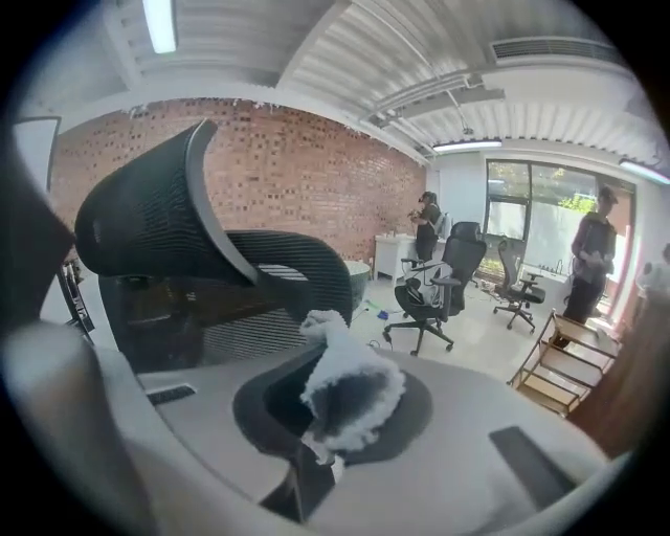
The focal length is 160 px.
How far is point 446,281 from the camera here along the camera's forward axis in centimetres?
92.6

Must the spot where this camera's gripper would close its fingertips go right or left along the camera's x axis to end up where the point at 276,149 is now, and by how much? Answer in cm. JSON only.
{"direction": "left", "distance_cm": 64.0}

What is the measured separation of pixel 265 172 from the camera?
1456 mm

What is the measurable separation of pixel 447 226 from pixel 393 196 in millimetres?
1114

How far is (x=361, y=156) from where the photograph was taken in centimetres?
209.8

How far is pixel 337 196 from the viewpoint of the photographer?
2028 mm

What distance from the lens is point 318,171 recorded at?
1791mm

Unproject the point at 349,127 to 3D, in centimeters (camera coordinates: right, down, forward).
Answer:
(19.7, -199.6, 185.8)

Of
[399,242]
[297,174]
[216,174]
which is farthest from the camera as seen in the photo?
[399,242]

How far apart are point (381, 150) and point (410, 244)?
1.693m

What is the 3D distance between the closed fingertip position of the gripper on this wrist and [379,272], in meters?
2.690

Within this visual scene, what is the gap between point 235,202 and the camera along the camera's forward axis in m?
1.365

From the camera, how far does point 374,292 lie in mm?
2199

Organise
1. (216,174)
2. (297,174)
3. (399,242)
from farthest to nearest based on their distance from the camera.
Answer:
1. (399,242)
2. (297,174)
3. (216,174)

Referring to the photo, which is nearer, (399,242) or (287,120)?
(287,120)

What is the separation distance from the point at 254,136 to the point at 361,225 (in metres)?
1.824

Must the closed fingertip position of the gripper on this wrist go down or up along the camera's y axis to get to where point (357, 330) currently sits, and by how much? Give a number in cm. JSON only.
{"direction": "down", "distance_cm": 59.2}

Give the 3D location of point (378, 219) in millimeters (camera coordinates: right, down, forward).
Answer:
(725, -764, 2559)

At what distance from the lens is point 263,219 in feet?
5.134

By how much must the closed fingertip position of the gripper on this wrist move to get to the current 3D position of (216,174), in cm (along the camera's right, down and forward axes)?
(-115.1, -92.8, 108.1)

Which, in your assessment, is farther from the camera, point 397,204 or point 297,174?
point 397,204

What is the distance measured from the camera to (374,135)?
6.875ft

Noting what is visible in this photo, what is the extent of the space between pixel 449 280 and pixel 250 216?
72.90 inches

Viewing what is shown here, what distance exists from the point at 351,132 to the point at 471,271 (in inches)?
91.90

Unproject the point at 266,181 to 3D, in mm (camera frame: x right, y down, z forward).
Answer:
(-737, -883, 1488)

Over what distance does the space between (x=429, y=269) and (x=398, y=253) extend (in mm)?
1211
